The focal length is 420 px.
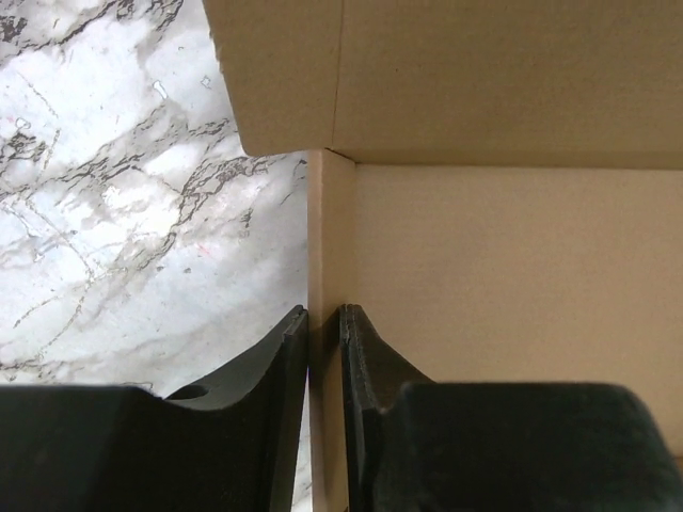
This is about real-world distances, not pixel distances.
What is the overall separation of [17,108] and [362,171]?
0.129 m

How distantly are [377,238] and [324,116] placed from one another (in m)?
0.065

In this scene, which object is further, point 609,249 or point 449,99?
point 609,249

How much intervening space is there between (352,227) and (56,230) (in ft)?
0.381

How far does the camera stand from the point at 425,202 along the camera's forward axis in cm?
16.4

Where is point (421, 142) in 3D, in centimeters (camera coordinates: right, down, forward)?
(2.2, -3.5, 12.4)

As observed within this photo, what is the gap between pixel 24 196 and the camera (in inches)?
6.25

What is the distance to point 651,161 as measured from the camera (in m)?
0.146

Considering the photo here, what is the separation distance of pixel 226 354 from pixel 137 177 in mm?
80

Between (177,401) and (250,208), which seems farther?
(250,208)

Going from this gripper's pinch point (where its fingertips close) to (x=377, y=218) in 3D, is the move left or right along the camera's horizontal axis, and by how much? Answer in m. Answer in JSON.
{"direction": "right", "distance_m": 0.020}

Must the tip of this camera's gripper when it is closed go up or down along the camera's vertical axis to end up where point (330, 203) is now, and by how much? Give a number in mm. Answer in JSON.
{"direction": "up", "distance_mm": 38}

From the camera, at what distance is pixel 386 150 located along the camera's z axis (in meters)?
0.132

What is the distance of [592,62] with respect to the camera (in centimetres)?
9.7

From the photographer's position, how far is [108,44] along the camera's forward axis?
0.150 metres

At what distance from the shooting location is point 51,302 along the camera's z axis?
16.8 centimetres

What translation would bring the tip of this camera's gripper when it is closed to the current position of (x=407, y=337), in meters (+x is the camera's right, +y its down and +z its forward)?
(0.033, 0.013, 0.027)

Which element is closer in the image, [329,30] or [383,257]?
[329,30]

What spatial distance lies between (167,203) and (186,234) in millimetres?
14

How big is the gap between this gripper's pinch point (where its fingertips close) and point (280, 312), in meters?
0.035

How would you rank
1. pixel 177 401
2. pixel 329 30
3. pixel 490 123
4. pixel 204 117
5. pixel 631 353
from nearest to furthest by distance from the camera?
pixel 177 401
pixel 329 30
pixel 490 123
pixel 204 117
pixel 631 353

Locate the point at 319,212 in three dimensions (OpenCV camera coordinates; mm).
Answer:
(-8, -16, 136)

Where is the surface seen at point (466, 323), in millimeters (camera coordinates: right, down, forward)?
(51, 26, 176)

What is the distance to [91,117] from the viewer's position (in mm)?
155

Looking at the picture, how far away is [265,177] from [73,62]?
0.260 feet

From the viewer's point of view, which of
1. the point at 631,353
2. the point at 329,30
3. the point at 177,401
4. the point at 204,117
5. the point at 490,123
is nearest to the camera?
the point at 177,401

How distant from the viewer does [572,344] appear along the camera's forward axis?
0.587 ft
